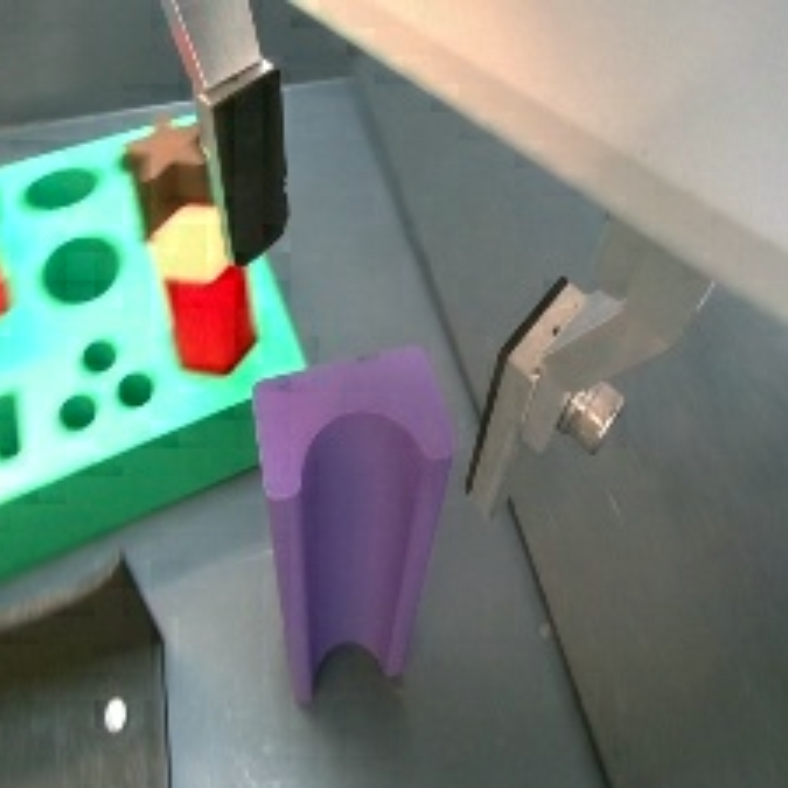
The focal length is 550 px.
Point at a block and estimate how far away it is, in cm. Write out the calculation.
Pixel: (355, 457)
Opposite edges: (274, 536), (437, 513)
Span in the image = sqrt((437 - 274)^2 + (536 - 513)^2) = 165 px
Actual span ≈ 5.5 cm
Distance from the camera = focal length * actual span / span in the image = 550 * 5.5 / 165 = 18.3 cm
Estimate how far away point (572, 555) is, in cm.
29.1
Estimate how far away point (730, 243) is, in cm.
6.3
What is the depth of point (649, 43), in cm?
6.1
